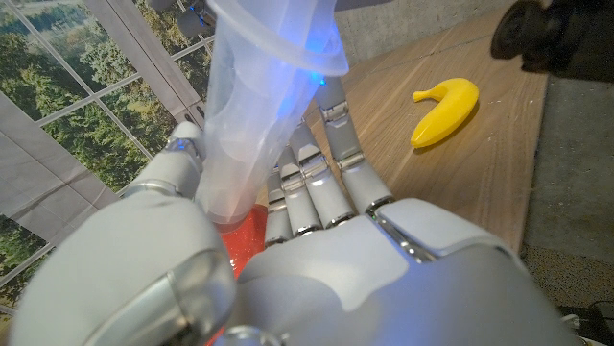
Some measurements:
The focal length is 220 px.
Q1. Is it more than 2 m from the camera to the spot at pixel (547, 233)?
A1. no

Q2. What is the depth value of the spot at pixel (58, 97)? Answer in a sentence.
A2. The distance between the lens and the spot at pixel (58, 97) is 0.479 m.

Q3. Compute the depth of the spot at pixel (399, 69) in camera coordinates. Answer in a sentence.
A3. In this image, the depth of the spot at pixel (399, 69) is roughly 0.579 m.

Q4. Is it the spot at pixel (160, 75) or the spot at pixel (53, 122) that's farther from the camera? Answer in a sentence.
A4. Ranking the spot at pixel (160, 75) and the spot at pixel (53, 122) by depth, the farther comes out as the spot at pixel (160, 75).

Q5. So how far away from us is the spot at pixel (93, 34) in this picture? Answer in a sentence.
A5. From the lens, the spot at pixel (93, 34) is about 0.512 m away.

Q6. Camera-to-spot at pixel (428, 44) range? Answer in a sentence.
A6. The spot at pixel (428, 44) has a depth from the camera of 0.633 m.

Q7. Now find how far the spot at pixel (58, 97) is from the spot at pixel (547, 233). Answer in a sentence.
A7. The spot at pixel (547, 233) and the spot at pixel (58, 97) are 1.533 m apart.

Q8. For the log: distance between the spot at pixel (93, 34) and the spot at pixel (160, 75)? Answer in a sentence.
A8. Measured in 3D, the distance from the spot at pixel (93, 34) to the spot at pixel (160, 75) is 0.144 m.

